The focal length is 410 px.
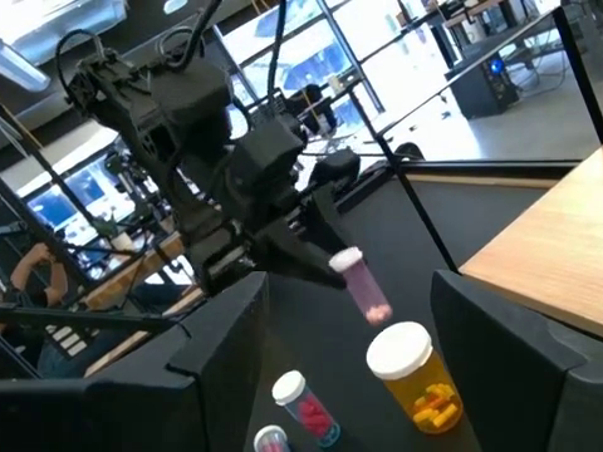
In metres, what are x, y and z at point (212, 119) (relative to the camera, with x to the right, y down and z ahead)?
(-0.072, -0.087, 0.339)

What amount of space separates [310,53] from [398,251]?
11.441 ft

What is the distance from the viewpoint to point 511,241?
32.3 centimetres

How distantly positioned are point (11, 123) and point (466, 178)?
387.8 cm

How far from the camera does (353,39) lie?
3525mm

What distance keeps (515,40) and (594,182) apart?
11.988 ft

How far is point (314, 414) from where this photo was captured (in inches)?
12.27

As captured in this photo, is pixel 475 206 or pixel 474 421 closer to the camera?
pixel 474 421

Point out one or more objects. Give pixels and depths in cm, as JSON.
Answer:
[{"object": "held pink bottle", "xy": [363, 288], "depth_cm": 31.0}]

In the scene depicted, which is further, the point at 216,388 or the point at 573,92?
the point at 573,92

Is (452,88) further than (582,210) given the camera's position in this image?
Yes

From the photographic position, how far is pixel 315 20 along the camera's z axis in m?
3.527

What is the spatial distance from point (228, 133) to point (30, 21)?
401.8 cm

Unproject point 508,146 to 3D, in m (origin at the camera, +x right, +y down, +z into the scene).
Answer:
(1.371, -0.529, 2.639)

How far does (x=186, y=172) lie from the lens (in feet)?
1.288

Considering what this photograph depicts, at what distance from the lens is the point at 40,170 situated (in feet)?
11.454

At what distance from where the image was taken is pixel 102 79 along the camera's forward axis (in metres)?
0.456

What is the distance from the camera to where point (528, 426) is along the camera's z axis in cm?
6.6
